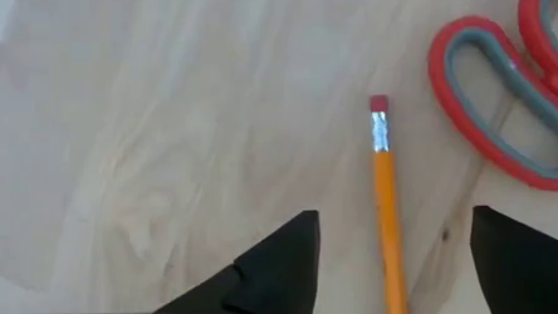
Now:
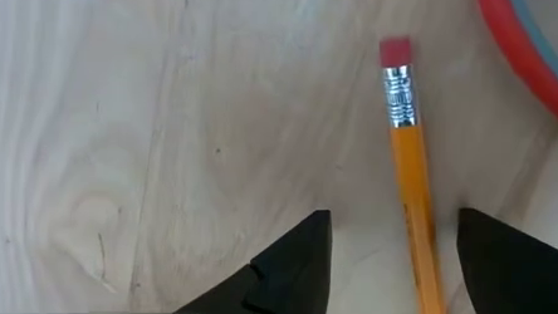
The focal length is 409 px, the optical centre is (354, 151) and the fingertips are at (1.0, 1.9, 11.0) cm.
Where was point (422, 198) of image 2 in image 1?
[391, 203]
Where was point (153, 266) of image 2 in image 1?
[188, 252]
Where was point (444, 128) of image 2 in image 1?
[408, 156]
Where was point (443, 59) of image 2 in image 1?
[408, 112]
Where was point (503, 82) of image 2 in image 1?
[446, 129]
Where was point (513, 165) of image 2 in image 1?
[454, 185]
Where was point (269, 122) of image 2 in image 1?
[293, 145]
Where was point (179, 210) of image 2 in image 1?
[216, 207]
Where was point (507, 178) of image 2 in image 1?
[450, 194]
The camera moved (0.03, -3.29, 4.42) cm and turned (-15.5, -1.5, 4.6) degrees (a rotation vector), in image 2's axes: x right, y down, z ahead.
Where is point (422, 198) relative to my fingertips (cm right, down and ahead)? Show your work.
Match in image 1: (391, 203)
Lens distortion: small
Corrected for the turn = (391, 203) rotated by (15.5, 1.5, -4.6) degrees = (402, 88)
Disparity in y = 88 - 198 = -110 px
Pixels from centre = 88 - 151 = -63 px
Depth = (focal length * move down - pixels from centre * move ahead) / disparity = (409 * (-3.29) - (-63) * 4.42) / (-110) = (-1345.61 - (-278.46)) / (-110) = -1067.15 / (-110) = 9.7 cm
Right of the camera = (x - centre x) * depth / focal length = (422 - 354) * 9.7 / 409 = 1.6 cm
Down from the camera = (y - centre y) * depth / focal length = (198 - 151) * 9.7 / 409 = 1.1 cm
Offset = (right, down, depth) - fingertips = (1.6, 1.1, 9.7) - (1.0, 1.9, 11.0) = (0.6, -0.8, -1.3) cm
Between the fingers? maybe
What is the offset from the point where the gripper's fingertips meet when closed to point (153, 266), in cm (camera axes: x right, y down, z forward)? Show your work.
Match in image 1: (188, 252)
Lens distortion: small
Corrected for the turn = (188, 252) rotated by (15.5, 1.5, -4.6) degrees = (209, 151)
Disparity in y = 151 - 266 = -115 px
Pixels from centre = 151 - 151 = 0 px
Depth = (focal length * move down - pixels from centre * move ahead) / disparity = (409 * (-3.29) - 0 * 4.42) / (-115) = (-1345.61 - 0) / (-115) = -1345.61 / (-115) = 11.7 cm
Right of the camera = (x - centre x) * depth / focal length = (153 - 354) * 11.7 / 409 = -5.7 cm
Down from the camera = (y - centre y) * depth / focal length = (266 - 151) * 11.7 / 409 = 3.3 cm
Offset = (right, down, depth) - fingertips = (-5.7, 3.3, 11.7) - (1.0, 1.9, 11.0) = (-6.7, 1.4, 0.7) cm
Between the fingers? no
